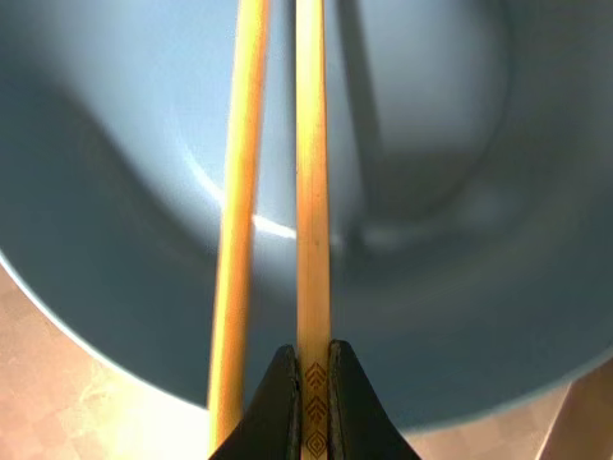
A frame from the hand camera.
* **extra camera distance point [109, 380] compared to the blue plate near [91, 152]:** 1.1 in
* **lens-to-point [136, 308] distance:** 4.3 in
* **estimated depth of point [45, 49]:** 4.8 in
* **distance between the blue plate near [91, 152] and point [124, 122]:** 0.7 in
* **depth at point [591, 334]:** 3.7 in
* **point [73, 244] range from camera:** 4.3 in
